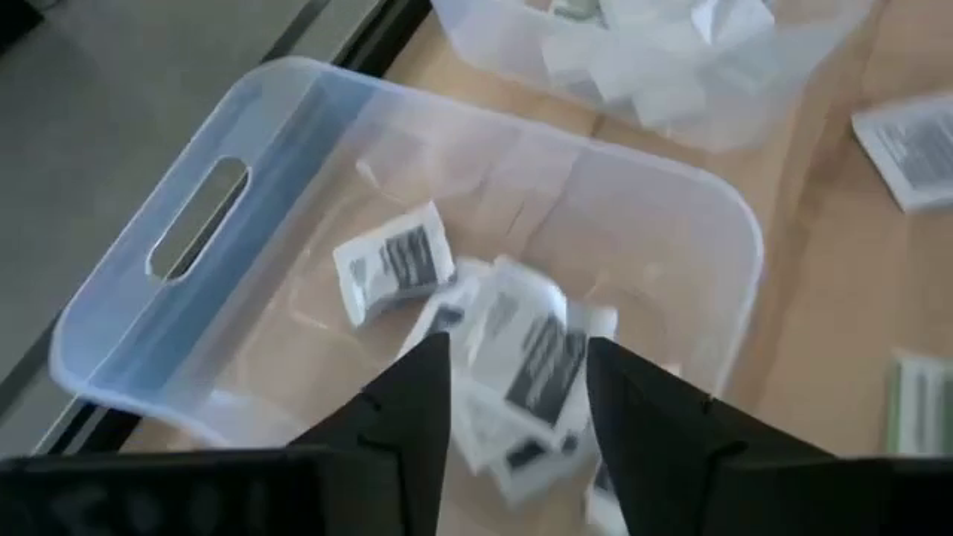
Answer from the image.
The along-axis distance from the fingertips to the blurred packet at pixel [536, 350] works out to 5.7 cm.
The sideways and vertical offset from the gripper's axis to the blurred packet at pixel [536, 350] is 1.0 cm to the right and 3.0 cm down.
